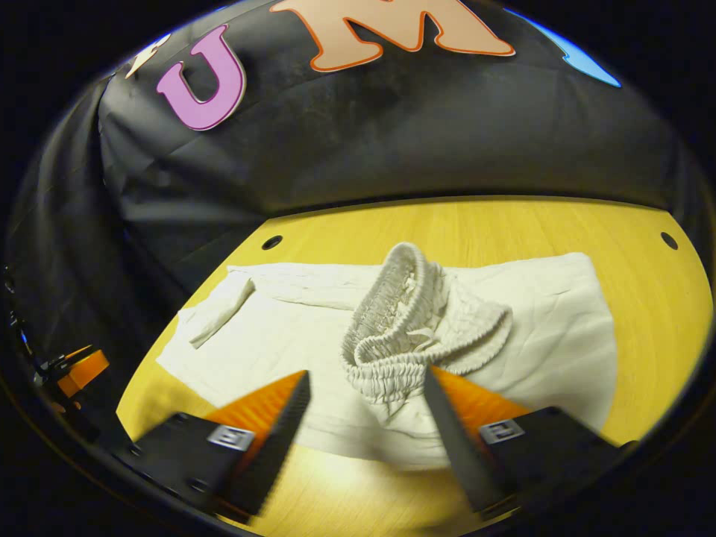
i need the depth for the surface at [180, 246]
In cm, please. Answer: Estimated at 63.7 cm.
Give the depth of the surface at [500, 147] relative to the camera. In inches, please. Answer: Close to 12.9 in.
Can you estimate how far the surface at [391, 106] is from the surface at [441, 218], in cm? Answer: roughly 24.3 cm
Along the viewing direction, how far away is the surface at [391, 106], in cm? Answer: The depth is 31.5 cm.
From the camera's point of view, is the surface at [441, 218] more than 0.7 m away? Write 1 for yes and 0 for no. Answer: 0
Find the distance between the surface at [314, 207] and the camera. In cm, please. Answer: About 54.0 cm from the camera.
